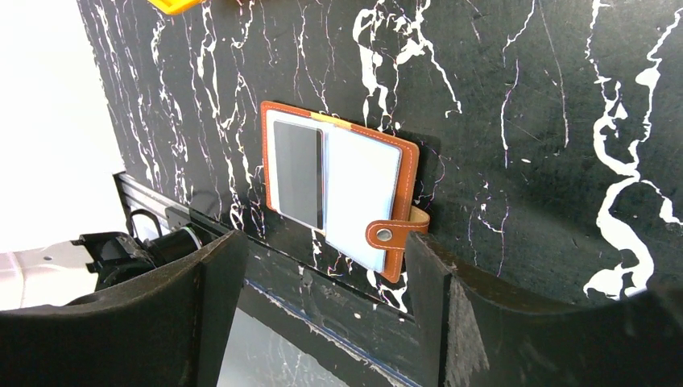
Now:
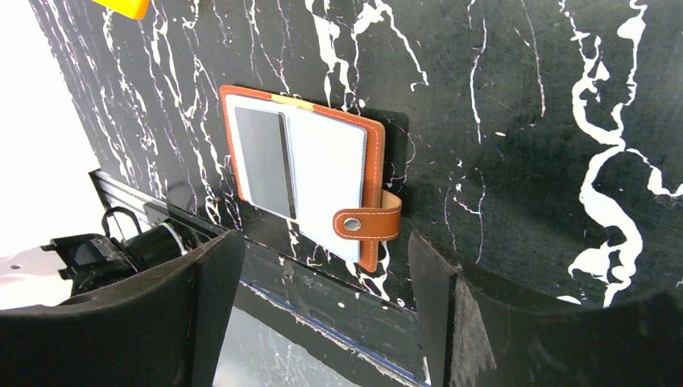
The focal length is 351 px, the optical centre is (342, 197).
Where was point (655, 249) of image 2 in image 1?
[665, 272]
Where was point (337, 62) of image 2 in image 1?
[378, 87]
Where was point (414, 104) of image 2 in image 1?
[447, 129]
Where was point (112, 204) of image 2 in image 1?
[132, 207]
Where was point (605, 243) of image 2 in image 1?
[619, 265]
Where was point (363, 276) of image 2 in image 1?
[383, 288]
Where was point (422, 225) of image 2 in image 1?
[446, 241]
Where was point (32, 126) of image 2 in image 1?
[68, 127]
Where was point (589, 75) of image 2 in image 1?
[610, 114]
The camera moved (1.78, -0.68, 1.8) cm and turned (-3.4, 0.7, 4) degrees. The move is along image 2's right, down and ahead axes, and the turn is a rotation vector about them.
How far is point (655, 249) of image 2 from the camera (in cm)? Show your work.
Same point in image 1: (665, 272)
Lens distortion: small
Corrected for the turn = (665, 272) rotated by (3.4, -0.7, -4) degrees = (658, 228)
Shift in y = 228 - 249 = -21 px
Pixels from centre = 228 - 197 = 31 px
Depth = (focal length * move down - pixels from centre * move ahead) / shift = (351 * (-0.68) - 31 * 1.8) / (-21) = (-238.68 - 55.8) / (-21) = -294.48 / (-21) = 14.0 cm
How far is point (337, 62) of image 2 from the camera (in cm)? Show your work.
Same point in image 1: (378, 87)
Lens distortion: small
Corrected for the turn = (378, 87) rotated by (3.4, -0.7, -4) degrees = (366, 62)
Shift in x = 366 - 337 = 29 px
Pixels from centre = 366 - 342 = 24 px
Depth = (focal length * move right - pixels from centre * move ahead) / shift = (351 * 1.78 - 24 * 1.8) / 29 = (624.78 - 43.2) / 29 = 581.58 / 29 = 20.1 cm
